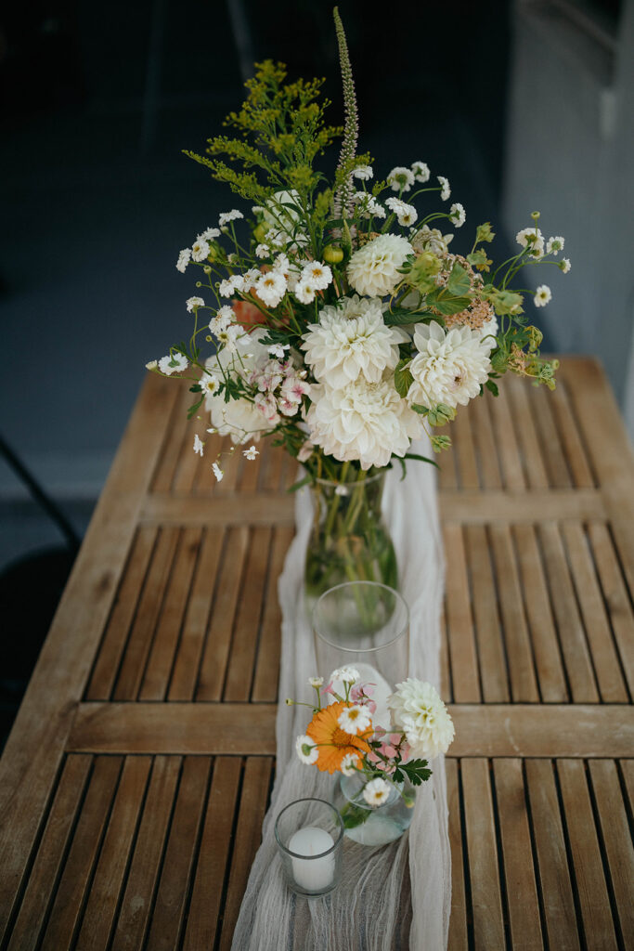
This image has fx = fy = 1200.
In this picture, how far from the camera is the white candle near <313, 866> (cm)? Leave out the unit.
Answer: 118.9
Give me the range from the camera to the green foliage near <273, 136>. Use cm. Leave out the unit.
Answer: 118.9
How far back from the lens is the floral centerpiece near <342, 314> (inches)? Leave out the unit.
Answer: 46.9
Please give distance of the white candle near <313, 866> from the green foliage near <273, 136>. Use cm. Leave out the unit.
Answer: 72.3
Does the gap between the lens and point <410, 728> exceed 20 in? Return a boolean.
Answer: True
